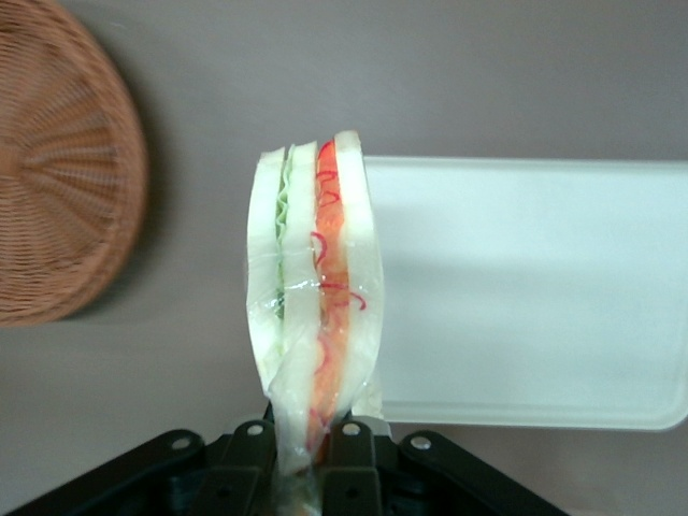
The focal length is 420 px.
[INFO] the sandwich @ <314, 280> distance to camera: 14.8 cm.
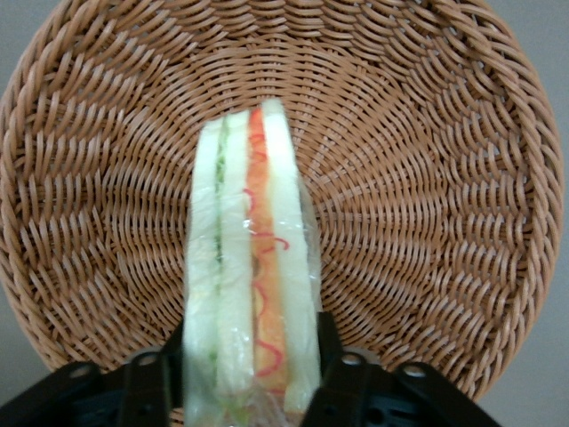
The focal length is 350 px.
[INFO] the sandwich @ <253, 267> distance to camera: 13.8 cm.
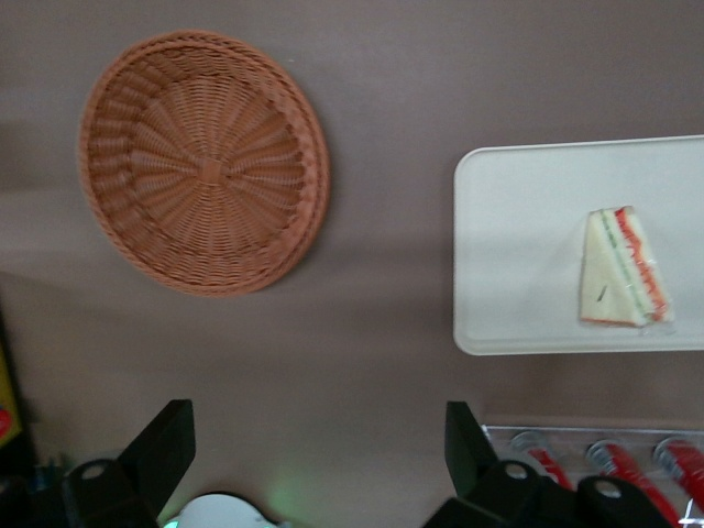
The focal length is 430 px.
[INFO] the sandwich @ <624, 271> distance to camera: 46.8 cm.
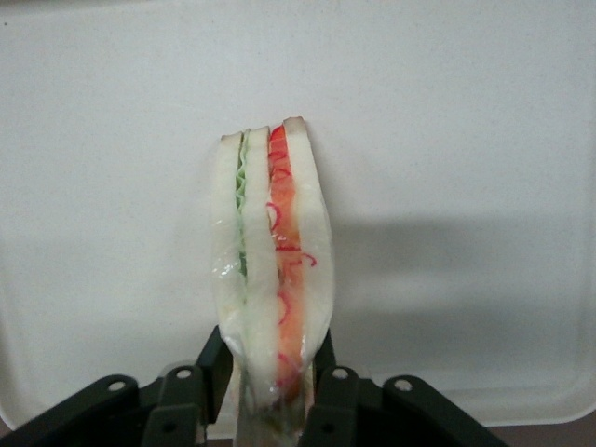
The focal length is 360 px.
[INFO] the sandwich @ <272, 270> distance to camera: 14.1 cm.
